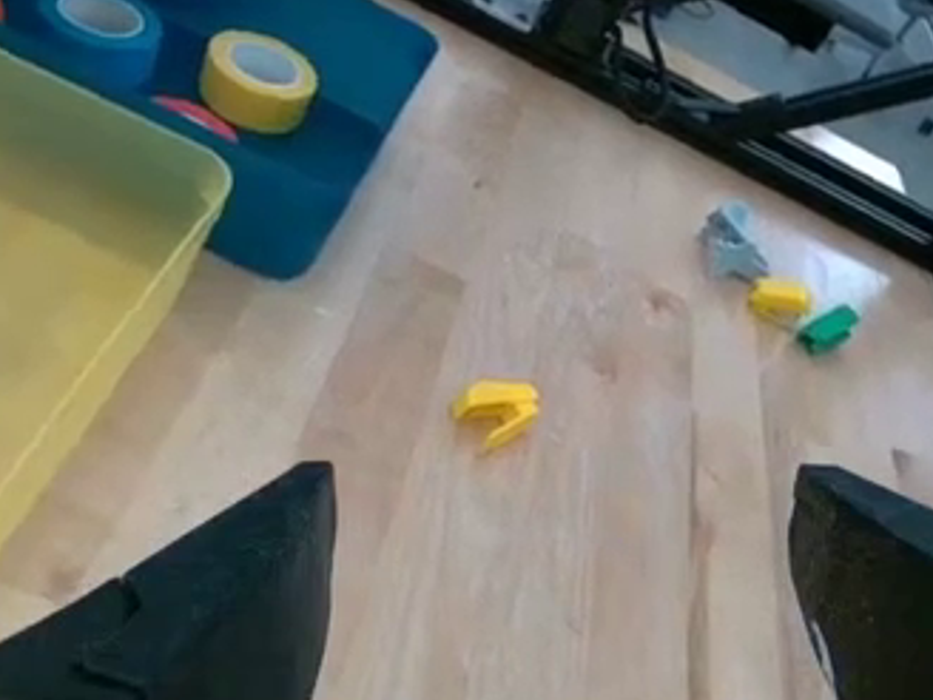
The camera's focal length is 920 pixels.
Cam view up-or-down from the gripper's centerline for the yellow roll seen at x=254, y=78: up
the yellow roll seen at x=254, y=78 forward offset from the fingertips along the approach axis (mm): 413
the yellow roll seen at x=254, y=78 L-R distance from jaws (mm; positive means right): -128
